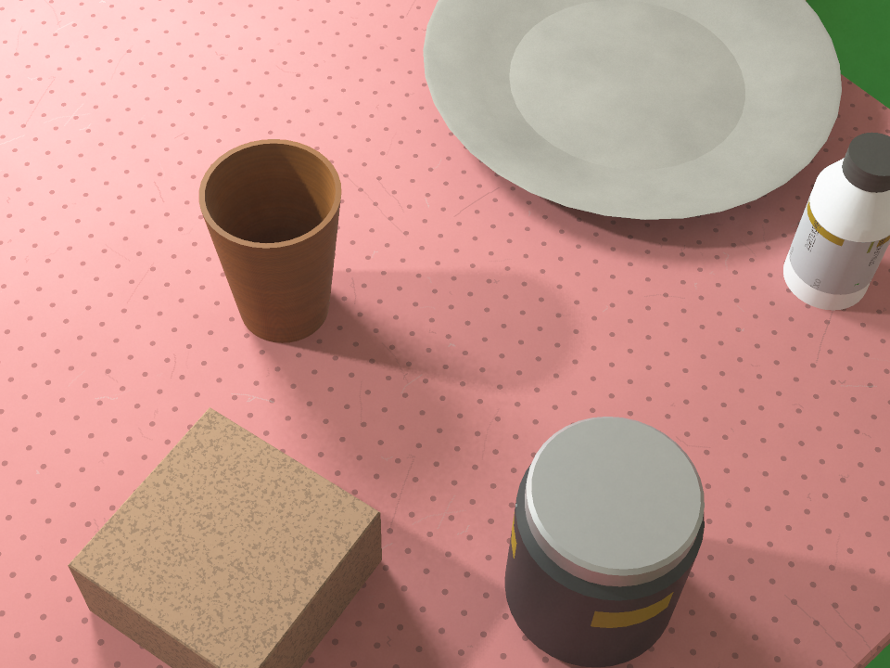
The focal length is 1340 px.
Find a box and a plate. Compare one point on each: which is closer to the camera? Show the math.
Box: at (229, 554), depth ≈ 61.0 cm
Plate: at (636, 97), depth ≈ 84.7 cm
Comparison: 61.0 < 84.7
Answer: box
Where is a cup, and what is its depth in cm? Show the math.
Position in the image: (274, 211)
Opposite edges: (250, 142), (319, 326)
Apparent span = sqrt((319 - 250)^2 + (326 - 142)^2) = 197 px
Actual span ≈ 11.0 cm
Distance = focal length * actual span / apparent span = 1340 * 11.0 / 197 = 74.8 cm
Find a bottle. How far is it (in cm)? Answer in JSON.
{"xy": [843, 227], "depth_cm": 70.6}
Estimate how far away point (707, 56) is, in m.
0.870
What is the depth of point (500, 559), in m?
0.669
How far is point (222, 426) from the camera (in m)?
0.647
